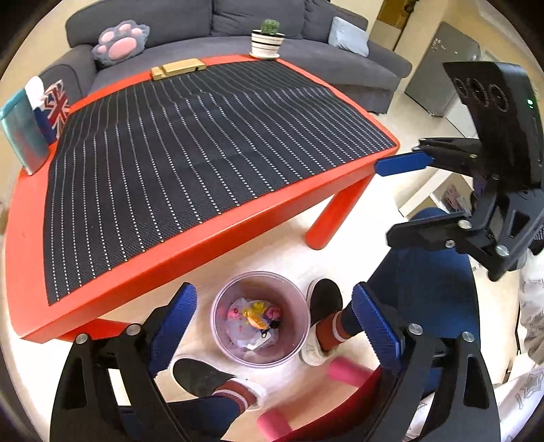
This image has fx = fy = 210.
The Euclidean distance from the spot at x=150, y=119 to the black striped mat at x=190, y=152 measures 11 cm.
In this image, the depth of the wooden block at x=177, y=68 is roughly 34 cm.
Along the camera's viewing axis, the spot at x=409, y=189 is 104 cm out.
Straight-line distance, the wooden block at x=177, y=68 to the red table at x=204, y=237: 44 cm.
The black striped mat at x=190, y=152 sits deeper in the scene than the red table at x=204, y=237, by 5 cm.
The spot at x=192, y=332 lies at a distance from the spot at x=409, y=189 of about 128 cm.
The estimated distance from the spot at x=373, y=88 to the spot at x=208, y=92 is 144 cm.
